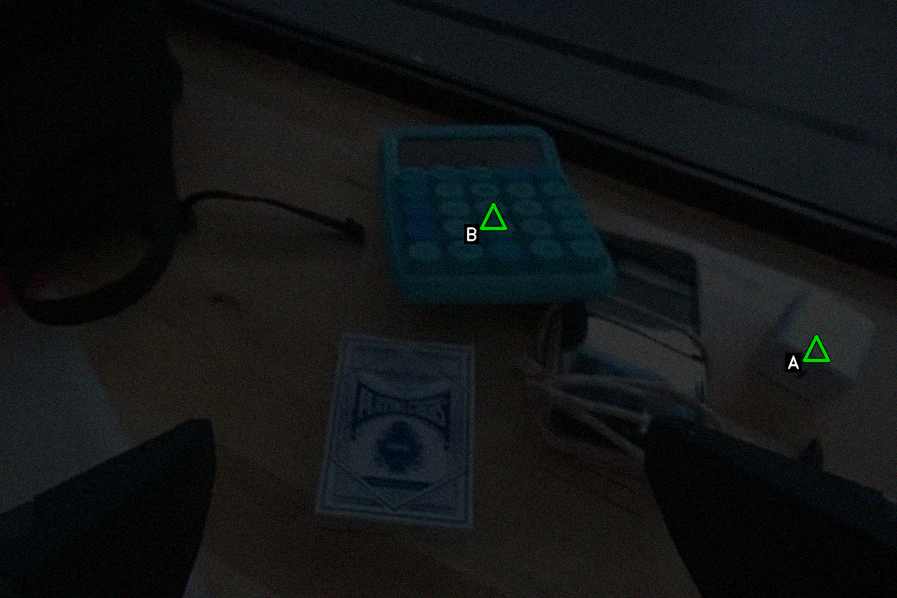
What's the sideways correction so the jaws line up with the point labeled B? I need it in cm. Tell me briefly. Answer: Probably 4.8 centimetres right.
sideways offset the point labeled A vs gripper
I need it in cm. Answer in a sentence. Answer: My estimate is 20.3 centimetres right.
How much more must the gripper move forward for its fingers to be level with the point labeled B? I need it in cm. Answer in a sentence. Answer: The point labeled B is 23.9 centimetres ahead.
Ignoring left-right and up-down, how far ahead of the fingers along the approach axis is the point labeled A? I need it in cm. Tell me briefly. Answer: Estimated 19.5 centimetres.
